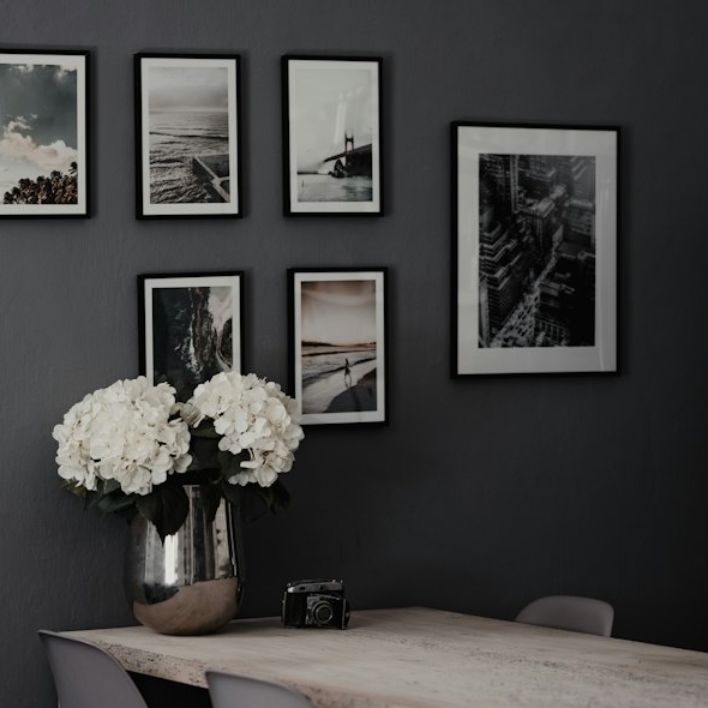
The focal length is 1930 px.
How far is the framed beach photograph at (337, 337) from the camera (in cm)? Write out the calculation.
Opposite edges: (337, 270), (339, 423)
Physical size ≈ 35.9 cm
Apparent size = √((339 − 337)² + (423 − 270)²) = 153 px
Distance = focal length × physical size / apparent size = 1930 × 35.9 / 153 = 452.9 cm
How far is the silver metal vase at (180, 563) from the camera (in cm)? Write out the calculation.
Opposite edges: (187, 483), (187, 636)
Physical size ≈ 31.7 cm
Apparent size = 636 − 483 = 153 px
Distance = focal length × physical size / apparent size = 1930 × 31.7 / 153 = 399.9 cm
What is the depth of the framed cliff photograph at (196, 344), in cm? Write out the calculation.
Opposite edges: (184, 274), (184, 401)
Physical size ≈ 28.6 cm
Apparent size = 401 − 274 = 127 px
Distance = focal length × physical size / apparent size = 1930 × 28.6 / 127 = 434.6 cm
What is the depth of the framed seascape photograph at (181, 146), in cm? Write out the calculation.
Opposite edges: (186, 53), (188, 218)
Physical size ≈ 37.0 cm
Apparent size = √((188 − 186)² + (218 − 53)²) = 165 px
Distance = focal length × physical size / apparent size = 1930 × 37.0 / 165 = 432.8 cm
